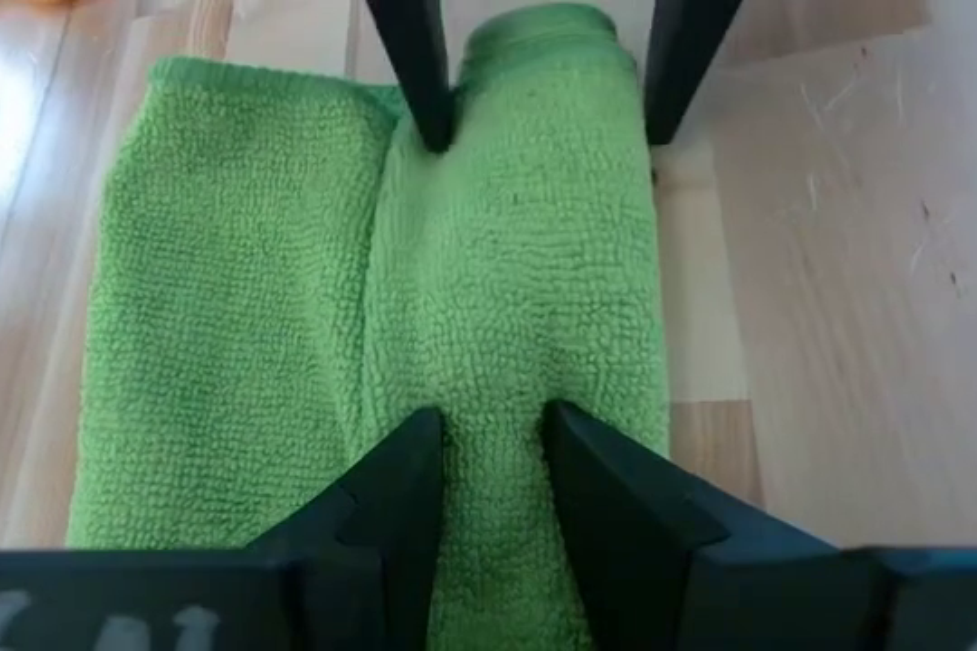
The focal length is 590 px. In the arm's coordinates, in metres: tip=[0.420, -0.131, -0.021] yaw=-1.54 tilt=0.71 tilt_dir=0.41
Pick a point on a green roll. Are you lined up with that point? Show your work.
Green roll: pixel (489, 389)
Spot straight below the gripper: (493, 433)
Offset right in the picture: about 0.002 m
Offset up in the picture: about 0.006 m
Picture right, in the arm's axes = (cos(yaw), sin(yaw)) = (cos(-1.54), sin(-1.54)) = (0.031, -1.000)
Picture up, in the arm's axes = (-sin(yaw), cos(yaw)) = (1.000, 0.031)
Move = offset right * picture right + offset up * picture up = 0.002 * (0.031, -1.000) + 0.006 * (1.000, 0.031) = (0.006, -0.002) m
Target = tip + move = (0.420, -0.131) + (0.006, -0.002) = (0.426, -0.133) m
Distance to move = sqrt(0.006^2 + (-0.002)^2) = 0.006 m
Lined up (within 0.02 m)? 0.006 < 0.02, so yes
